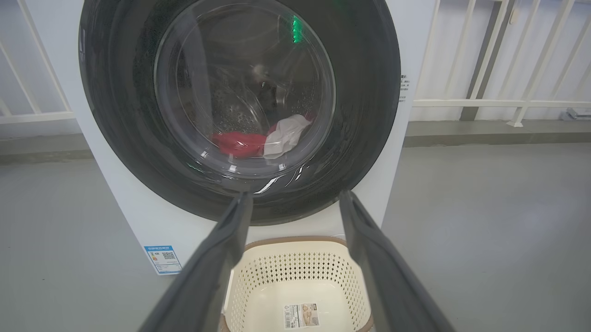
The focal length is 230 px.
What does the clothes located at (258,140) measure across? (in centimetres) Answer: 5.7 cm
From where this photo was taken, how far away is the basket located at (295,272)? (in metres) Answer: 0.585 m
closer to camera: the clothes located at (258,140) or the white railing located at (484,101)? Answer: The clothes
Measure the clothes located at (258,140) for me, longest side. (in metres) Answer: 0.114 m
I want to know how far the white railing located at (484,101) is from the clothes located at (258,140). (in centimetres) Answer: 142.9 cm
